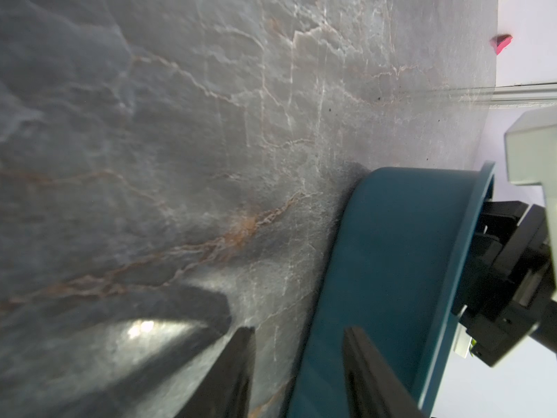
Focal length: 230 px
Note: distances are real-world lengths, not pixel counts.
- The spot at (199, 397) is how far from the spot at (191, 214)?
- 2 inches
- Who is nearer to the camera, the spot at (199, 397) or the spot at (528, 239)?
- The spot at (199, 397)
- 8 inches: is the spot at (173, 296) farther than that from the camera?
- No
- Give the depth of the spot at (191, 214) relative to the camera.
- 3 inches
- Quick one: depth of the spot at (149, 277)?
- 3 inches
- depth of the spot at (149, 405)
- 3 inches
